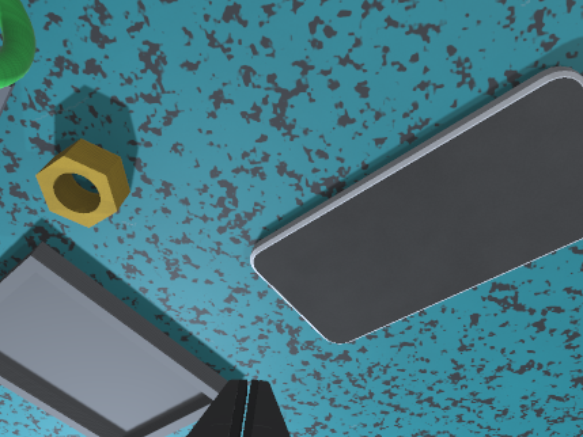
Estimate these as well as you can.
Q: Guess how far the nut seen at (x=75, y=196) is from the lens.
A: 23.9cm
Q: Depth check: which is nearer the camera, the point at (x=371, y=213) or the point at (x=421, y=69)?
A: the point at (x=421, y=69)
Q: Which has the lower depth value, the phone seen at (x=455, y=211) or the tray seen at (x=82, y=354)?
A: the phone
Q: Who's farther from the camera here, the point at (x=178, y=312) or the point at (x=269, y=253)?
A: the point at (x=178, y=312)
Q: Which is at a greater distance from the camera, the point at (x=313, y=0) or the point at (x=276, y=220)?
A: the point at (x=276, y=220)
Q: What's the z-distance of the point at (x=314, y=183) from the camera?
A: 23.0cm
